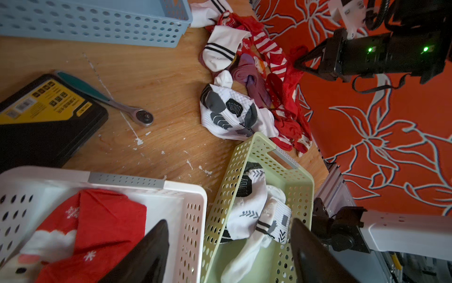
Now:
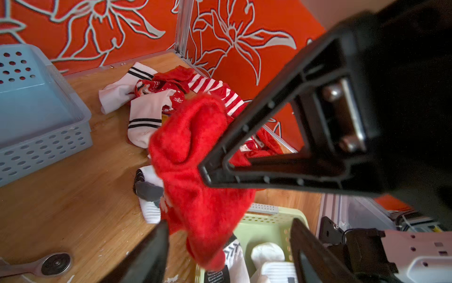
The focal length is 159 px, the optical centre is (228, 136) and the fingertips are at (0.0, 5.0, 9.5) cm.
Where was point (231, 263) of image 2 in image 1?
[255, 180]
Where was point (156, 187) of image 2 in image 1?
[221, 101]
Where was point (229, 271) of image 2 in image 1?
[252, 184]
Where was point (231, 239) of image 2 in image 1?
[259, 166]
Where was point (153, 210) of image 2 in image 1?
[208, 119]
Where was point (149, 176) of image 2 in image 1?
[216, 92]
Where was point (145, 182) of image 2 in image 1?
[215, 93]
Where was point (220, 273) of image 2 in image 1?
[246, 180]
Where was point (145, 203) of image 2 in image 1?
[205, 111]
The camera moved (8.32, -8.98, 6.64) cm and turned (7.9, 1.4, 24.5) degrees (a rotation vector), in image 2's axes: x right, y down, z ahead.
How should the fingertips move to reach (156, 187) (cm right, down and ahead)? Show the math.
Match in image 1: (221, 101)
Lens distortion: small, but non-square pixels can throw off triangulation
Depth by eye ≈ 26.6 cm
Right of the camera ≈ -12.1 cm
Down from the camera ≈ 8.0 cm
Offset = (right, down, depth) - fingertips = (-12.1, 8.0, 26.6) - (0.0, 5.0, 9.5) = (-12.1, 3.0, 17.1) cm
Is that point where the fingertips would close? no
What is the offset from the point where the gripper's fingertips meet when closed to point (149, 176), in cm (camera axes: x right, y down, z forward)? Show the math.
Match in image 1: (216, 92)
Lens distortion: small, but non-square pixels can throw off triangulation
Depth by eye ≈ 28.8 cm
Right of the camera ≈ -14.3 cm
Down from the camera ≈ 6.7 cm
Offset = (right, down, depth) - fingertips = (-14.3, 6.7, 28.8) - (0.0, 5.0, 9.5) = (-14.3, 1.7, 19.3) cm
Is that point where the fingertips would close? no
